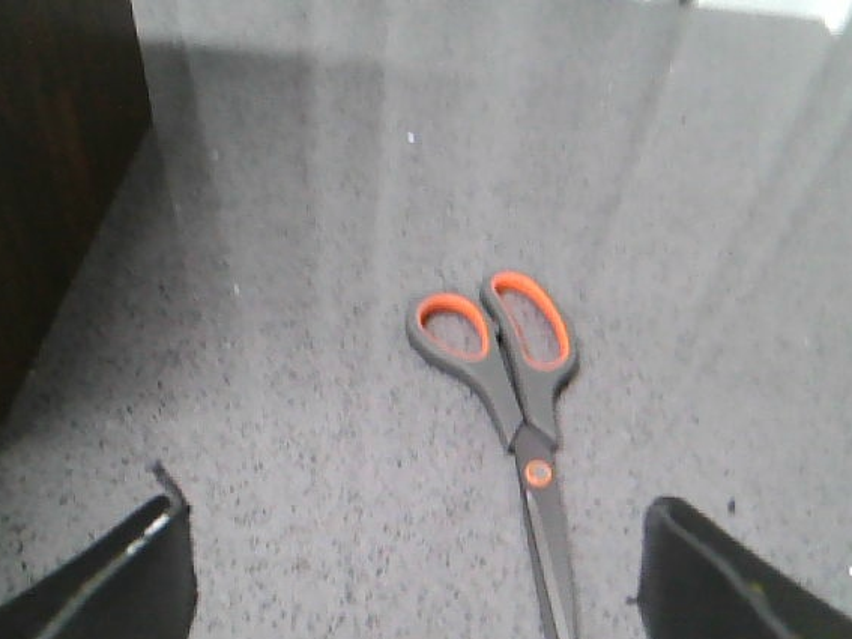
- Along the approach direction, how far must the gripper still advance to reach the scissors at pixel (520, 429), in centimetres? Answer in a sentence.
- The forward offset of the scissors at pixel (520, 429) from the gripper's fingertips along the tool axis is 18.3cm.
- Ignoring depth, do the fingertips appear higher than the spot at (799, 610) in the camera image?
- Yes.
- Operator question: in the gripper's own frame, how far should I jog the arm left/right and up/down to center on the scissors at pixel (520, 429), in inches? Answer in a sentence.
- The alignment correction needed for the scissors at pixel (520, 429) in the end effector's frame is 1.6in to the right and 2.9in down.
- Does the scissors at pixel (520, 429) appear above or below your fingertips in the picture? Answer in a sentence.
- The scissors at pixel (520, 429) appears above the fingertips in the picture.
